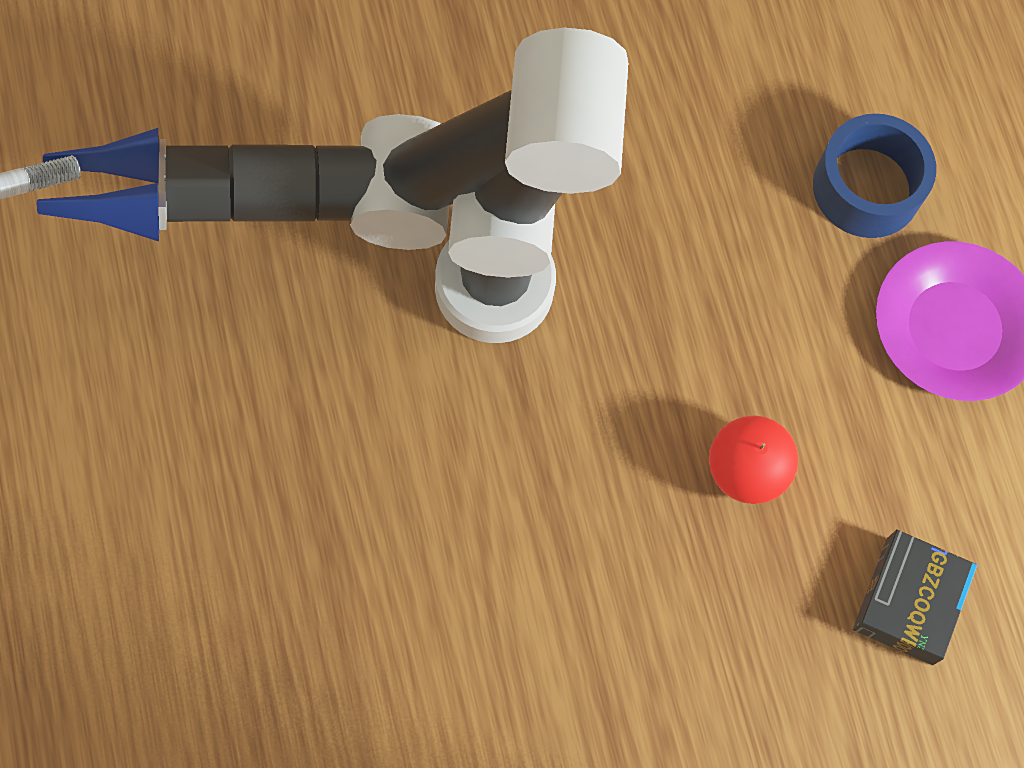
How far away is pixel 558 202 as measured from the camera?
148.1 cm

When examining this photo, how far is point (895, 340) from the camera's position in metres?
1.441

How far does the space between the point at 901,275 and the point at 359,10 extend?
1.760 feet

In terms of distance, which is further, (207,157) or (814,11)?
(814,11)

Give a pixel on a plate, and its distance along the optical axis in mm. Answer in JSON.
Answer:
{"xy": [955, 320], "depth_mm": 1461}

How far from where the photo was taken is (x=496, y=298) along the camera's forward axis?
139.3 cm

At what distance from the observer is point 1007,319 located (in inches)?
57.51

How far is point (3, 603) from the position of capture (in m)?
1.343

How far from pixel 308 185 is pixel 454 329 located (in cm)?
18.9

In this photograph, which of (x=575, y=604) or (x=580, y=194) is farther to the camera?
(x=580, y=194)

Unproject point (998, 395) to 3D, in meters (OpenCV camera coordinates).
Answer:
(0.408, 0.010, 1.425)

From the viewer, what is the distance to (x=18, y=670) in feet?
4.353

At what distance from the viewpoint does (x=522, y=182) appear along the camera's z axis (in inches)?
45.45

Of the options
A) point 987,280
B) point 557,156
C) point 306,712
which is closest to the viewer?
point 557,156

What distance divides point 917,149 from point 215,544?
683 mm

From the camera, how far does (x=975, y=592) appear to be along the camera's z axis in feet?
4.555

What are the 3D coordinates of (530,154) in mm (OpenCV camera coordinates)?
(12, -151, 1114)

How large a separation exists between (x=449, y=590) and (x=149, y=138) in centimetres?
43.4
